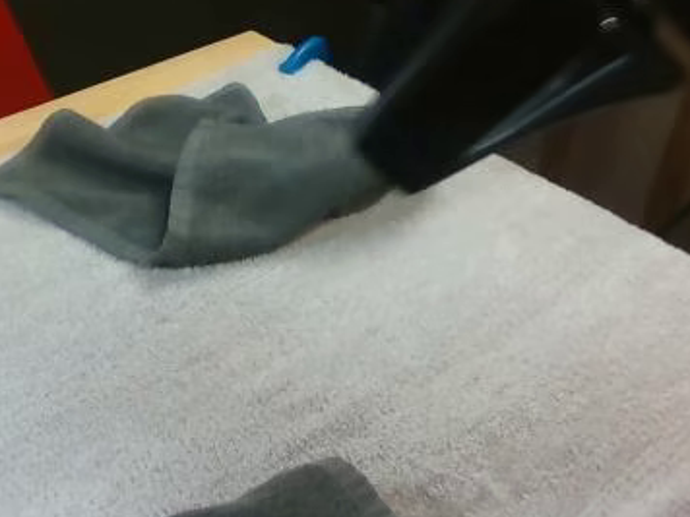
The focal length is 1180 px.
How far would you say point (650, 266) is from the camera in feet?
2.291

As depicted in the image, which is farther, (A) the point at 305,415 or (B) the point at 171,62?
(B) the point at 171,62

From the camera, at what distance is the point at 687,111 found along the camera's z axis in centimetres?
150.0

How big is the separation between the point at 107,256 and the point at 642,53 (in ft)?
1.471

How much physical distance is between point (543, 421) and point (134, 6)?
0.885 meters

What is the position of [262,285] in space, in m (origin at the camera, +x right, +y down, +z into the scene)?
(-0.045, 0.015, 0.650)

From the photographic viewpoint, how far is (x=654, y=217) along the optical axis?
1610 mm

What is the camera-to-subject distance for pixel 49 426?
0.549 metres

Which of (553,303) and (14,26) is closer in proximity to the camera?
(553,303)

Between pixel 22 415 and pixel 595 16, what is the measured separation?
0.386 m

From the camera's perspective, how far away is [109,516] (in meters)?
0.512

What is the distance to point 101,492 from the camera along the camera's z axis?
52.1cm

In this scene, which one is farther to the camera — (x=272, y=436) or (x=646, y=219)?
(x=646, y=219)

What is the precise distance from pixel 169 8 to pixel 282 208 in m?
0.749

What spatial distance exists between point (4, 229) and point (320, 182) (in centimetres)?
18.3

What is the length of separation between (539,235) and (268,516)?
29.0 cm

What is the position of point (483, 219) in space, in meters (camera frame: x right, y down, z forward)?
(0.083, -0.023, 0.720)

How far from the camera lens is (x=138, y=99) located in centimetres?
78.8

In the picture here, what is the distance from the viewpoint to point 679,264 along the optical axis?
0.703 m

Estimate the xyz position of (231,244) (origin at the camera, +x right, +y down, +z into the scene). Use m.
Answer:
(-0.064, -0.008, 0.662)

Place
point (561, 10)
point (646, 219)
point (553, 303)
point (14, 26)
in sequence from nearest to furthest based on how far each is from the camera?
1. point (561, 10)
2. point (553, 303)
3. point (14, 26)
4. point (646, 219)

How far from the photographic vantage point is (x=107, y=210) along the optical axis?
67.9 cm

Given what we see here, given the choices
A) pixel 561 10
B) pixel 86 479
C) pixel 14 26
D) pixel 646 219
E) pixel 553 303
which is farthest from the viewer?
pixel 646 219
